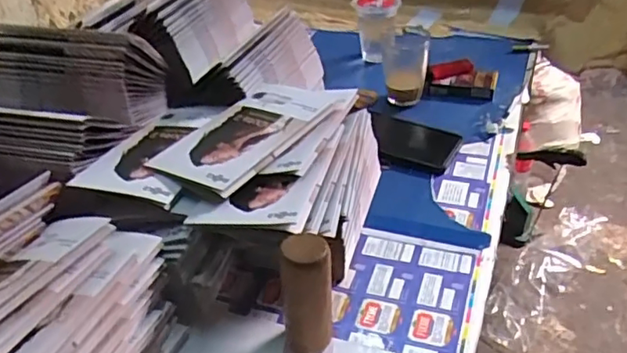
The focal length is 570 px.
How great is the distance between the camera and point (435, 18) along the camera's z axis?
0.997m

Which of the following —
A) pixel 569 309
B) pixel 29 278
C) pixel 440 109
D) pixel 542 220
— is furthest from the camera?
pixel 542 220

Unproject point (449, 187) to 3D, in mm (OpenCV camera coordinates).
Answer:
(156, 13, 650)

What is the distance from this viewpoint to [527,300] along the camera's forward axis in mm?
1457

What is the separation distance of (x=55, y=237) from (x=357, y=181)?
0.887 feet

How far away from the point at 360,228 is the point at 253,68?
0.691 feet

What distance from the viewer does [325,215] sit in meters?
0.500

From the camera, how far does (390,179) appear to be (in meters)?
0.665

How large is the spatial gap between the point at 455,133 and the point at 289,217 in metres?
0.340

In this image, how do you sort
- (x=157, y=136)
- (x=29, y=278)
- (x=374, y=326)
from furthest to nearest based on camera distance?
(x=157, y=136) > (x=374, y=326) > (x=29, y=278)

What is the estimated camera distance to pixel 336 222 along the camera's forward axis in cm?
50.2

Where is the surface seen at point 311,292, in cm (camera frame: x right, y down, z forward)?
(-0.2, 9.0, 44.5)

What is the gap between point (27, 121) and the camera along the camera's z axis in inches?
21.56

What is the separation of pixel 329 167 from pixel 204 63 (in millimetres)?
268

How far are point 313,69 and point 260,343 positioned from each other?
1.255ft

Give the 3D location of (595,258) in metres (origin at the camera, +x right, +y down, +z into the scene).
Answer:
(0.785, 0.228, 1.544)

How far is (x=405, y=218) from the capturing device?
61.0 cm

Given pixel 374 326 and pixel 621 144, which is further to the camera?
pixel 621 144

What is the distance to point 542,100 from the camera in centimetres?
166.9

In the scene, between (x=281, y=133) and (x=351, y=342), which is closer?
(x=351, y=342)

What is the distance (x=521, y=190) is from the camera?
1.701 m

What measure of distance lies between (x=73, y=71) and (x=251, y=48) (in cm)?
18.8
